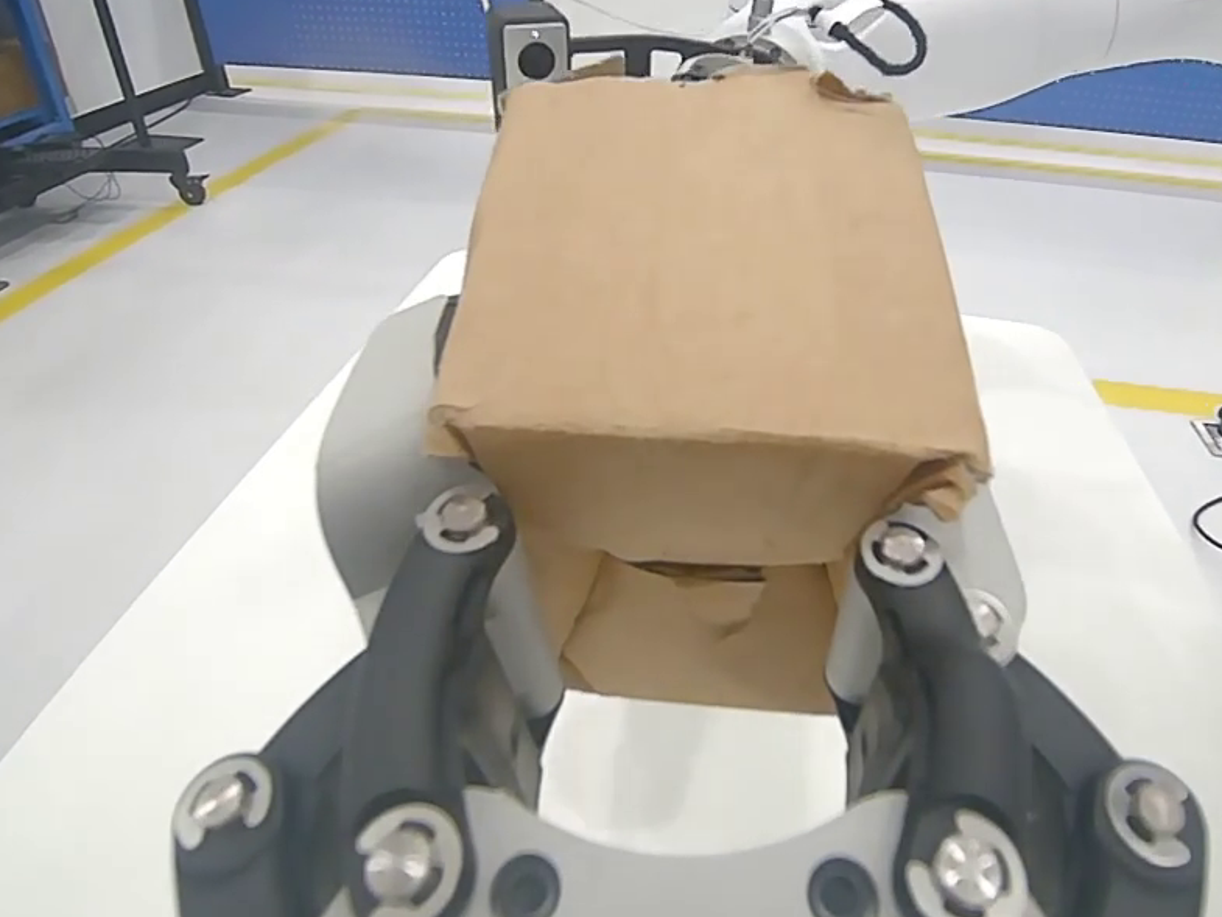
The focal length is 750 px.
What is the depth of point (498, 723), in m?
0.087
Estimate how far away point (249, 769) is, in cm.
7.0
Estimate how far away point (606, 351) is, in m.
0.092
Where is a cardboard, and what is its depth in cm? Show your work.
Pixel: (710, 358)
Opposite edges: (435, 391), (975, 391)
Size in the image = 975 − 435 = 540 px
Actual size ≈ 6.6 cm
Distance from the camera = focal length × actual size / size in the image = 750 × 6.6 / 540 = 9.2 cm
